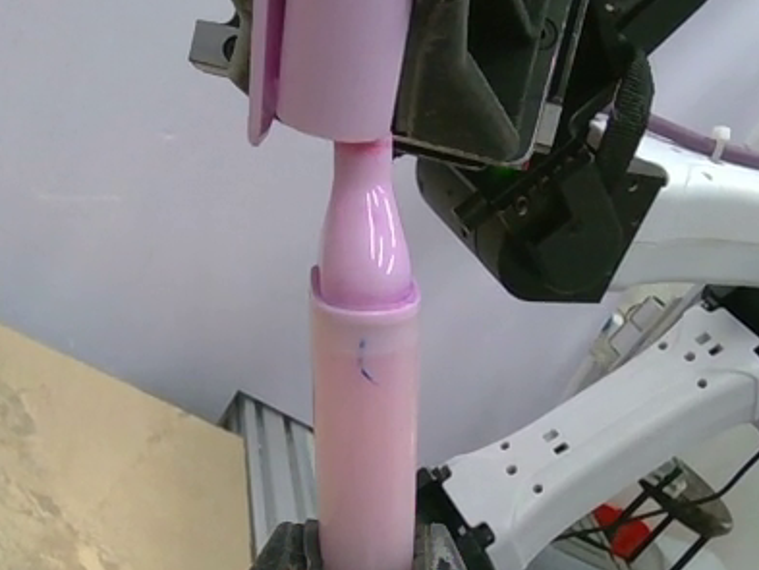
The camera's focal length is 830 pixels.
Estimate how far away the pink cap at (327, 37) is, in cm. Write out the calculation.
Physical span ≈ 1.8 cm
Edges: (252, 37), (404, 37)
Apparent span = 404 - 252 = 152 px
Distance from the camera = focal length · physical span / apparent span = 830 · 1.8 / 152 = 9.8 cm
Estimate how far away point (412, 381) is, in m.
0.115
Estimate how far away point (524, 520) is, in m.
0.448
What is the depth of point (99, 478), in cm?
54.2
